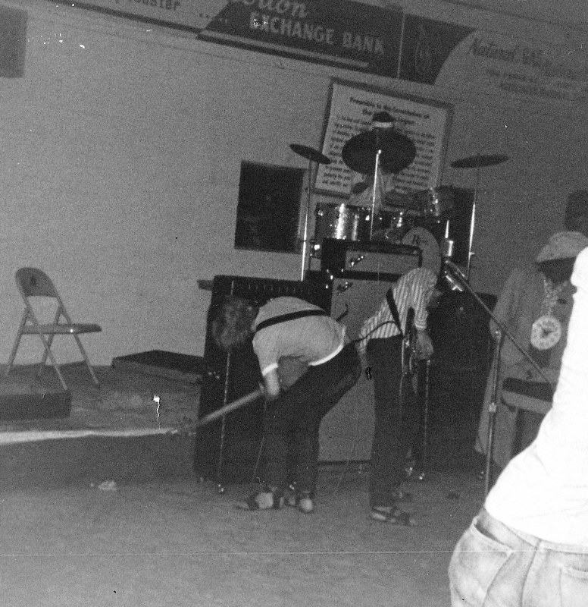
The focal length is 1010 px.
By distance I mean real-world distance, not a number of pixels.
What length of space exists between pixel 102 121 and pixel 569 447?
271 inches

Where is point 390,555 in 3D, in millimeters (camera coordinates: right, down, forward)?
(490, 1274, 5098)

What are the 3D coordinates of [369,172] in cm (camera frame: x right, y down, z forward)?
(58, -101, 778)

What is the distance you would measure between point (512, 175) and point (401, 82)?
1.73m

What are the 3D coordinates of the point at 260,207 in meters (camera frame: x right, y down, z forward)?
(-0.30, -0.86, 8.98)

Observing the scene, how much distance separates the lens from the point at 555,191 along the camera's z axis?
1070 cm

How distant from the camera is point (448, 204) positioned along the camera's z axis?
7.74 metres

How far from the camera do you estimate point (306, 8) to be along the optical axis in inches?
333

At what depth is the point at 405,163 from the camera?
7785 mm

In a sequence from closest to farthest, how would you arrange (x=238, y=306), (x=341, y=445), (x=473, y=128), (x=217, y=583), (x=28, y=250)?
(x=217, y=583) → (x=238, y=306) → (x=341, y=445) → (x=28, y=250) → (x=473, y=128)

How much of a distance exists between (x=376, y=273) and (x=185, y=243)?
103 inches

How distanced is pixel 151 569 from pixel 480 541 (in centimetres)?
307

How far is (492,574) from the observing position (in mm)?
1708

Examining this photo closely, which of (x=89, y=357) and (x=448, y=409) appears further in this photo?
(x=89, y=357)

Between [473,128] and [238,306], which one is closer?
[238,306]

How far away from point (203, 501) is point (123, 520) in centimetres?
68

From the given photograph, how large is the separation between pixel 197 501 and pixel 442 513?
1476 mm

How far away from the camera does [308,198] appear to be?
29.8 ft

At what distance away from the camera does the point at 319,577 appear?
4.64 meters

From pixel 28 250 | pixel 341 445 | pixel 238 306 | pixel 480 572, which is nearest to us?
pixel 480 572

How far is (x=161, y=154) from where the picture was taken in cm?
832

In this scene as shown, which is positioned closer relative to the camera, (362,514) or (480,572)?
(480,572)

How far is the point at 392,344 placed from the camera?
5.82 m
